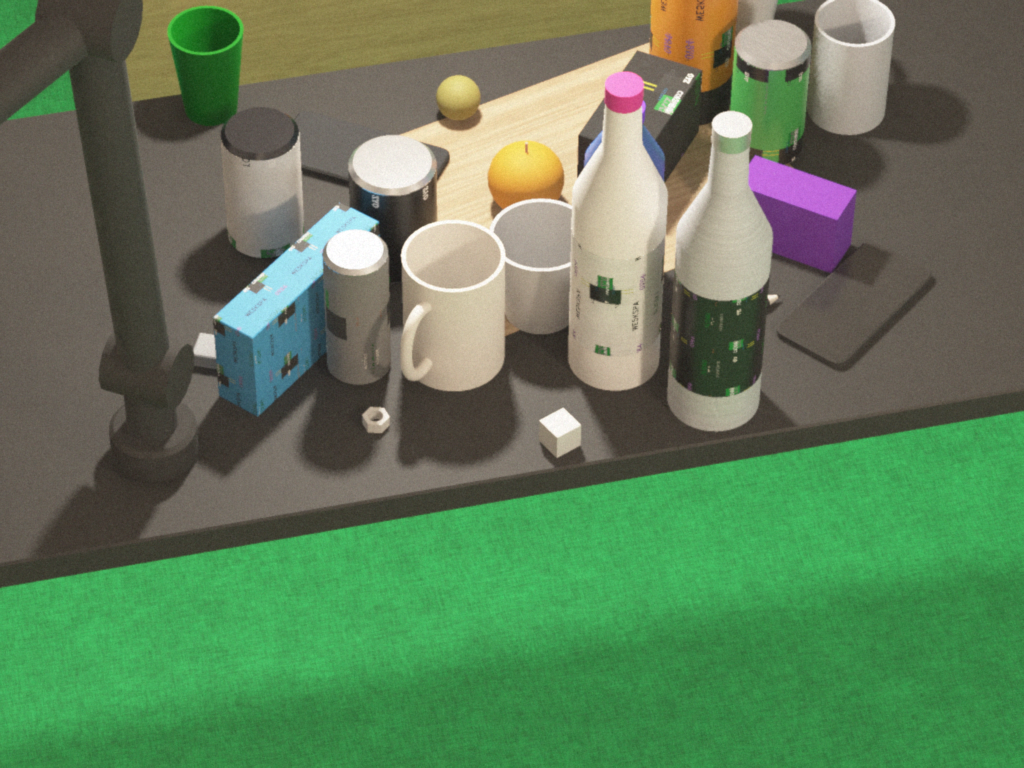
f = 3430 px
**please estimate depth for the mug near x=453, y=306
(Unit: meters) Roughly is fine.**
2.8 metres.

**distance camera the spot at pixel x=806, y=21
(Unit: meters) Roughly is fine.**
3.2 metres.

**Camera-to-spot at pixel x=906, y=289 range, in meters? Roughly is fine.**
2.9 metres.

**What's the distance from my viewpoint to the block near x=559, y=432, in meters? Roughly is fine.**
2.8 metres.

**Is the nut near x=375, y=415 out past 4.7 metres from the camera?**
No.

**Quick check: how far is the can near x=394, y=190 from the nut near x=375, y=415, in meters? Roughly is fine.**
0.2 metres.

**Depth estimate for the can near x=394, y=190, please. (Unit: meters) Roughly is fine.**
2.8 metres.

